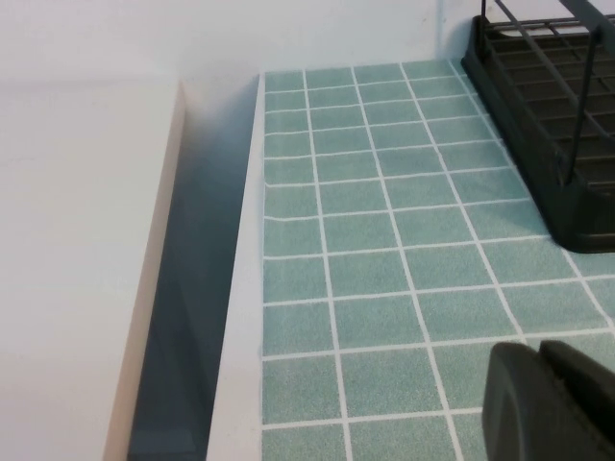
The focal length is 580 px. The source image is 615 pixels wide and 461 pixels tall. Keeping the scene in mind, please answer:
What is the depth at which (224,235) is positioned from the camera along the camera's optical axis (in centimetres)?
72.9

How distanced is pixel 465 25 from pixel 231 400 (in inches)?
18.13

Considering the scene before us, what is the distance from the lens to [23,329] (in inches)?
13.47

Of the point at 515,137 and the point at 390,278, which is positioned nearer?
the point at 390,278

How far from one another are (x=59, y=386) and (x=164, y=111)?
32.1cm

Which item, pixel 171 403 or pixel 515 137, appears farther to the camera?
pixel 171 403

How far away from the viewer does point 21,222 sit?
1.407 feet

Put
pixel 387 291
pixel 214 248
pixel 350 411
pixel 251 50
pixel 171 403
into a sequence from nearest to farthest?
pixel 350 411
pixel 387 291
pixel 251 50
pixel 214 248
pixel 171 403

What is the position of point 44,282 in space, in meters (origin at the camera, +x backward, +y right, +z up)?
(-0.374, -0.168, -0.030)

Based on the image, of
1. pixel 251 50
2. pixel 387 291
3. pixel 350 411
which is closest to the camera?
pixel 350 411

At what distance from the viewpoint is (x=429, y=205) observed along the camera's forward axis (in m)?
0.411

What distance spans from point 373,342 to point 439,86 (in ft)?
1.077

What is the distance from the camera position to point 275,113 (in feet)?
1.763

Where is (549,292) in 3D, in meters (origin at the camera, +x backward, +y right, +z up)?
(-0.337, 0.137, -0.032)

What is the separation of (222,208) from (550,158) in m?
0.411

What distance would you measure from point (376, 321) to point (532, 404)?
0.785ft

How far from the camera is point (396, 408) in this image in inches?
11.11

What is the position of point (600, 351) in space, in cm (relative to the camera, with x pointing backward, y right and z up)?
(-30.3, 14.9, -5.9)

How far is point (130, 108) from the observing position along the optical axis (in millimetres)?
569

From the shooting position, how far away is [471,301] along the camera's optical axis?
335mm

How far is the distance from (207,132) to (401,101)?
0.227 metres

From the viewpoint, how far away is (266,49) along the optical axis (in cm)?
59.9

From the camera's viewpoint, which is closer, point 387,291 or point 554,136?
point 387,291
